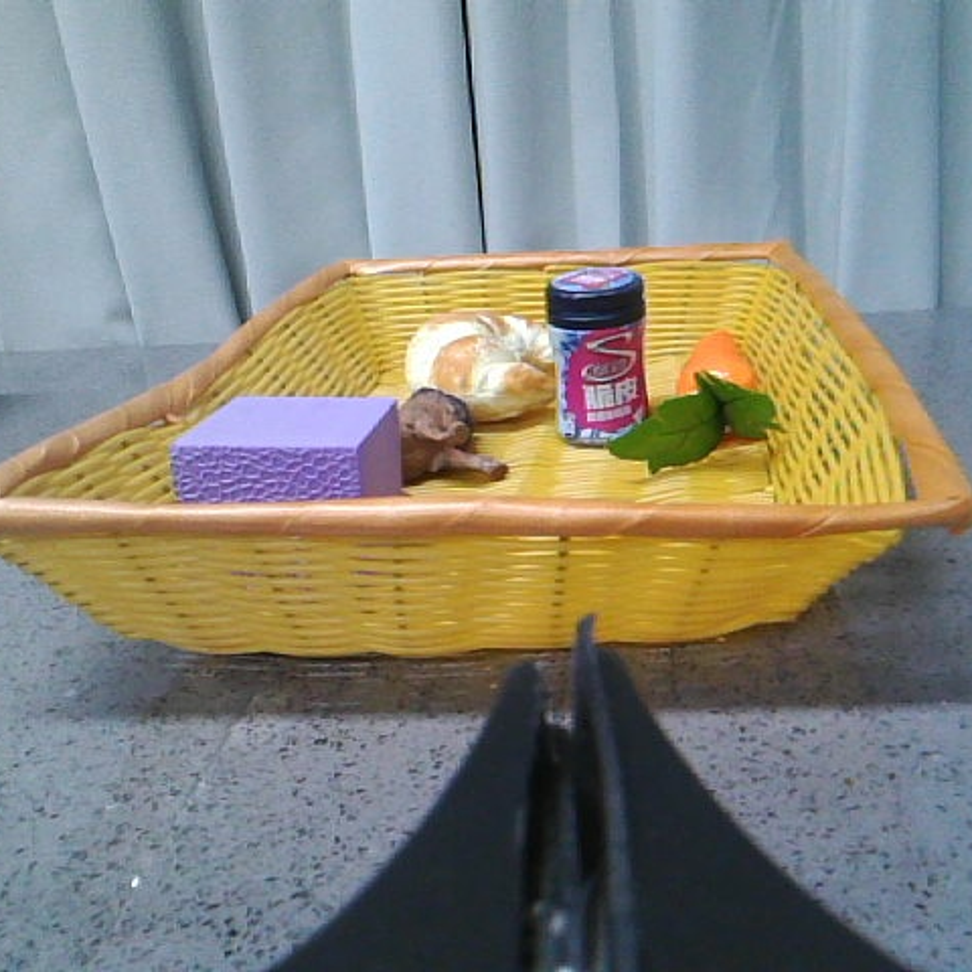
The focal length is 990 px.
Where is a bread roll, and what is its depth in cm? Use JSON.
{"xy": [484, 365], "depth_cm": 50.4}
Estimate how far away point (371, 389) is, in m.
0.583
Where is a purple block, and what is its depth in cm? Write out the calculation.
Position in the image: (286, 446)
Edges: (171, 450), (399, 450)
Size in pixels = 399 − 171 = 228 px
Actual size ≈ 7.5 cm
Depth = focal length × actual size ÷ size in pixels = 990 × 7.5 ÷ 228 = 32.6 cm
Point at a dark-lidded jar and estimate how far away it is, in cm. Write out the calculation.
Position in the image: (596, 355)
Edges: (595, 268), (599, 446)
Size in pixels = √((599 − 595)² + (446 − 268)²) = 178 px
Actual size ≈ 8.6 cm
Depth = focal length × actual size ÷ size in pixels = 990 × 8.6 ÷ 178 = 47.8 cm
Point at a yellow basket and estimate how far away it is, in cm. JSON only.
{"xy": [456, 565], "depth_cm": 27.3}
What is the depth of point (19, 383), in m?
0.710
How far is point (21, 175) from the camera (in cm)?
75.6
